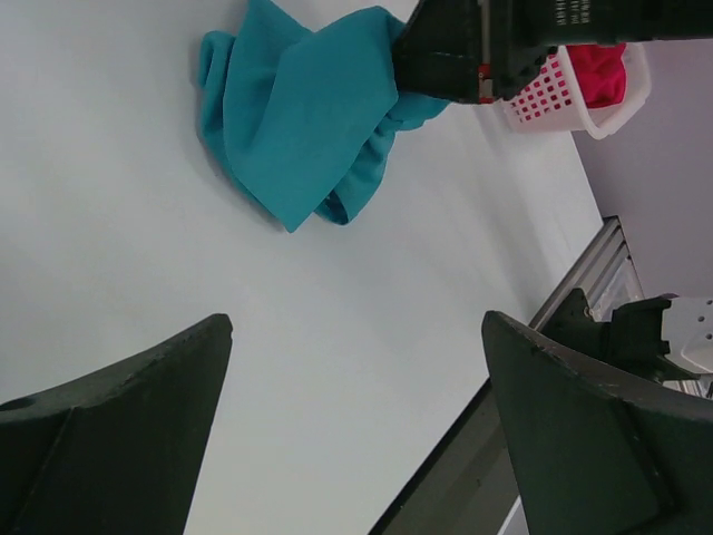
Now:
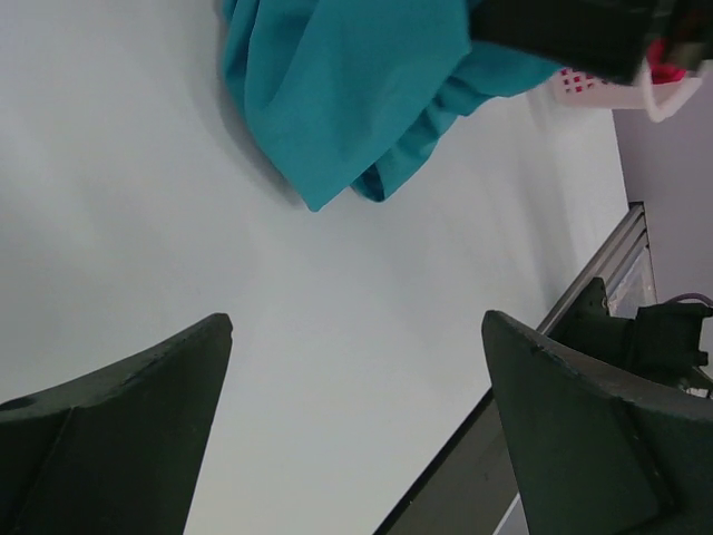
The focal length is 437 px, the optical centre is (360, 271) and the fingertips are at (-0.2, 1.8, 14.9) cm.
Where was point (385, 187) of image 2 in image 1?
[347, 211]
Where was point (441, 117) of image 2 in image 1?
[383, 144]
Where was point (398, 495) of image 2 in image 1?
[390, 498]
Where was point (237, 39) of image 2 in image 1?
[212, 101]
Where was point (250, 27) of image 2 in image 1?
[222, 90]
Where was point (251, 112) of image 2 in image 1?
[232, 156]
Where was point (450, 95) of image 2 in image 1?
[387, 126]
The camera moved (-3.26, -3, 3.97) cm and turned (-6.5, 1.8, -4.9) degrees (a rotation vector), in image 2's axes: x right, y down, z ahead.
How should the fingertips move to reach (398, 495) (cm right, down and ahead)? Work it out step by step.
In image 1: (390, 498)
Lens distortion: small
Without the rotation = (390, 498) rotated by (6.5, -1.8, 4.9) degrees = (359, 439)
Disparity in y = 439 − 495 = -56 px
Pixels from centre = 439 − 271 = 168 px
Depth = (focal length × move down − pixels from centre × move ahead) ÷ disparity = (437 × (-3) − 168 × 3.97) ÷ (-56) = (-1311 − 666.96) ÷ (-56) = -1977.96 ÷ (-56) = 35.3 cm
Right of the camera ≈ 3.1 cm
Down from the camera ≈ 18.2 cm
Offset = (right, down, depth) − fingertips = (3.1, 18.2, 35.3) − (-0.2, 1.8, 14.9) = (3.3, 16.4, 20.4) cm
Would the fingertips close on that exact spot? no
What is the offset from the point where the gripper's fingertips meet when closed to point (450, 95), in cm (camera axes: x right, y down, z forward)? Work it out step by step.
In image 1: (387, 126)
Lens distortion: small
Without the rotation = (387, 126) rotated by (6.5, -1.8, 4.9) degrees = (389, 71)
Disparity in x = 389 − 450 = -61 px
Pixels from centre = 389 − 360 = 29 px
Depth = (focal length × move right − pixels from centre × move ahead) ÷ disparity = (437 × (-3.26) − 29 × 3.97) ÷ (-61) = (-1424.62 − 115.13) ÷ (-61) = -1539.75 ÷ (-61) = 25.2 cm
Right of the camera = (x − centre x) × depth ÷ focal length = (450 − 360) × 25.2 ÷ 437 = 5.2 cm
Down from the camera = (y − centre y) × depth ÷ focal length = (95 − 271) × 25.2 ÷ 437 = -10.1 cm
Offset = (right, down, depth) − fingertips = (5.2, -10.1, 25.2) − (-0.2, 1.8, 14.9) = (5.4, -11.9, 10.3) cm
Would the fingertips close on that exact spot? no
